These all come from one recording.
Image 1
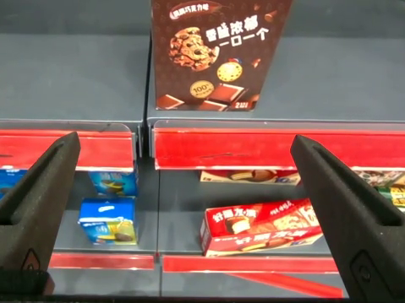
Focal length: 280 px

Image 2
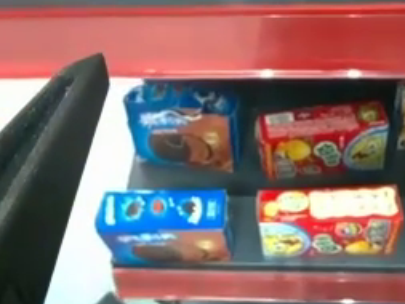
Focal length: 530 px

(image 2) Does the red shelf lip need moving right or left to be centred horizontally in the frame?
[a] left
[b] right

a

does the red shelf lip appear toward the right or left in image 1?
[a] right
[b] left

a

